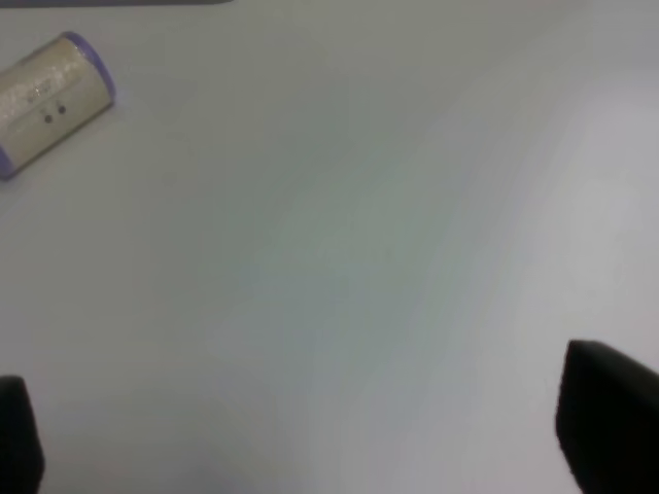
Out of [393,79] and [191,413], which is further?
[393,79]

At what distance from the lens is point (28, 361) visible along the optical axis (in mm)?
409

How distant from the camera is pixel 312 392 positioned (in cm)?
39.2

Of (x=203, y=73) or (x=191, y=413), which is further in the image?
(x=203, y=73)

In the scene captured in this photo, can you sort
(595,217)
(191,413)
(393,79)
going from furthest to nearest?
(393,79) > (595,217) > (191,413)

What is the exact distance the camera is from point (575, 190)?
1.562 feet

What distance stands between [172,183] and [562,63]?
1.143ft

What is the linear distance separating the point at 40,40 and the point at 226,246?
0.303m

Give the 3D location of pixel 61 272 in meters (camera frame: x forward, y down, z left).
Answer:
(0.447, 0.008, 0.192)

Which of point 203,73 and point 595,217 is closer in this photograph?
point 595,217

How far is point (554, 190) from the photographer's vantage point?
1.564 feet

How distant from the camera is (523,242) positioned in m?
0.451

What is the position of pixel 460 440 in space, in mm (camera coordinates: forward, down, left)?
(374, 106, -74)

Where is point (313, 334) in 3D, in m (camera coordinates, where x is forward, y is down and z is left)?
(0.414, 0.049, 0.015)

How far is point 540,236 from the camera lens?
0.454 m

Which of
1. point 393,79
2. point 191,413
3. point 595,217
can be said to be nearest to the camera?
point 191,413

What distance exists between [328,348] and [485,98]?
0.264 metres

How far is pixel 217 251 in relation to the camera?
0.453 metres

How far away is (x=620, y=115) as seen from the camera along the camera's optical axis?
1.699 feet

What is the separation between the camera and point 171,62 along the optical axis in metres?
0.567

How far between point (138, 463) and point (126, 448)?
0.013 metres

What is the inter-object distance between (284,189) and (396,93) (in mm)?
139

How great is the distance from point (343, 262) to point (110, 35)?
332 mm
